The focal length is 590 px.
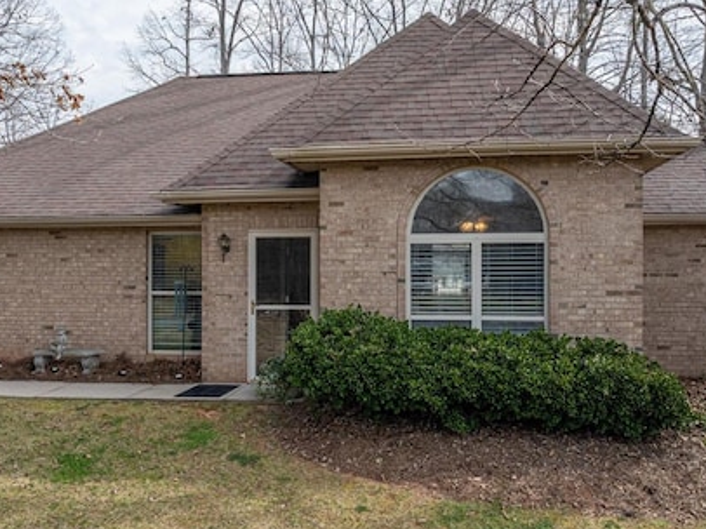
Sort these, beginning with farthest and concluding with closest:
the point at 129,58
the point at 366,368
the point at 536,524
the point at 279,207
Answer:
the point at 129,58 > the point at 279,207 > the point at 366,368 > the point at 536,524

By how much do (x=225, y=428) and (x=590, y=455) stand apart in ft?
12.7

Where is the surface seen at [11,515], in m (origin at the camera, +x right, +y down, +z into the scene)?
(-2.81, 2.06, 4.65)

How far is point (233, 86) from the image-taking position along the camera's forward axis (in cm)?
1514

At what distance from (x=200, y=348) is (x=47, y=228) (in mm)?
3460

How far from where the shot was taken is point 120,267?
32.7 feet

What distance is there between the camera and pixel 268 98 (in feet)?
45.5

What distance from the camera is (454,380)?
19.7ft

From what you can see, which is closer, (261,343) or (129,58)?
(261,343)

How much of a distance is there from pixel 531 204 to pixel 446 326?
1.86m

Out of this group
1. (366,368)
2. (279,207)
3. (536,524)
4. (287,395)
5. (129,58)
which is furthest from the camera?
(129,58)

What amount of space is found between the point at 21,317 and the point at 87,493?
242 inches

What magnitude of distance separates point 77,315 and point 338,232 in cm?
526

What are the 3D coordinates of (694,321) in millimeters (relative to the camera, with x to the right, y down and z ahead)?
(5365, 900, 9751)

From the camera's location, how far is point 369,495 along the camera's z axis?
5146 millimetres

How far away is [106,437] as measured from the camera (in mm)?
6474

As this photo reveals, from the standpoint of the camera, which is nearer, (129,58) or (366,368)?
(366,368)

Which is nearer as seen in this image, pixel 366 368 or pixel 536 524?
pixel 536 524

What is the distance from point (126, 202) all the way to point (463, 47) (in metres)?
6.04

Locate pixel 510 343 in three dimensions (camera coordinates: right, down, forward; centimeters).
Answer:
(170, 87, 658)

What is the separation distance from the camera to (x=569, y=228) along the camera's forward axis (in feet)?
24.6

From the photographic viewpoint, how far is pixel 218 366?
8.91m

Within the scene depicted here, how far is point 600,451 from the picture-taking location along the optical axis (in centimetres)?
579
